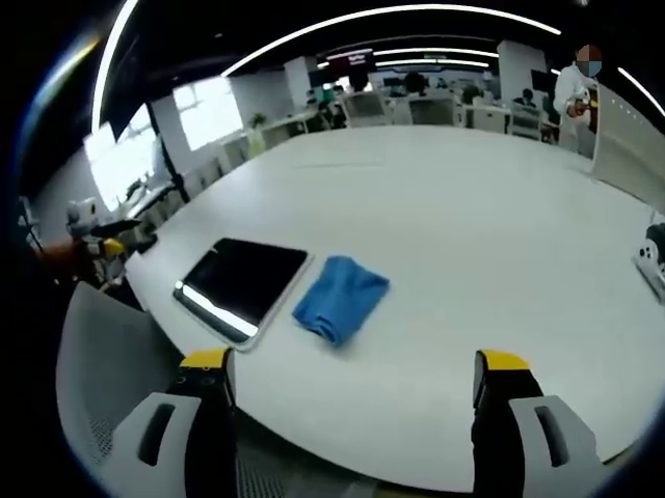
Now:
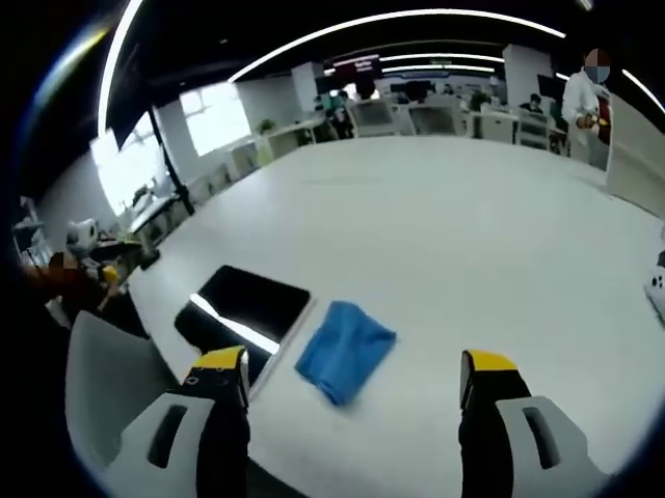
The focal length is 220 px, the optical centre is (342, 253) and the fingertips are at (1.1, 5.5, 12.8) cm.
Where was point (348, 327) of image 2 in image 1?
[343, 274]
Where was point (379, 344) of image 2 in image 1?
[374, 289]
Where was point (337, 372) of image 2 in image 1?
[333, 310]
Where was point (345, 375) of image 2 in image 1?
[341, 315]
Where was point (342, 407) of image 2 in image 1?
[339, 347]
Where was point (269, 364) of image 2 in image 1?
[268, 316]
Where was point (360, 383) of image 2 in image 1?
[355, 324]
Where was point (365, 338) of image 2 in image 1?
[359, 283]
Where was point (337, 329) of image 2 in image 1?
[332, 277]
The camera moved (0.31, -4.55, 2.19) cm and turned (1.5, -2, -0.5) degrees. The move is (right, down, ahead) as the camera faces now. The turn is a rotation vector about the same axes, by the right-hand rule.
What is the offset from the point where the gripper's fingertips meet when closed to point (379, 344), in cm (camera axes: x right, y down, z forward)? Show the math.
In image 1: (374, 289)
Lens distortion: too large to triangulate
Estimated depth ≈ 20.5 cm
Right of the camera ≈ 3.7 cm
Down from the camera ≈ 9.2 cm
From the fingertips = (right, down, depth) − fingertips = (3.7, 9.2, 20.5) − (1.1, 5.5, 12.8) = (2.6, 3.7, 7.7) cm
Would closing now pinch that exact spot? no
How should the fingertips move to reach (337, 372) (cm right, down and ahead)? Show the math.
In image 1: (333, 310)
Lens distortion: too large to triangulate
Estimated depth ≈ 16.5 cm
Right of the camera ≈ -0.5 cm
Down from the camera ≈ 10.1 cm
From the fingertips = (right, down, depth) − fingertips = (-0.5, 10.1, 16.5) − (1.1, 5.5, 12.8) = (-1.6, 4.6, 3.7) cm
Would closing now pinch that exact spot? no
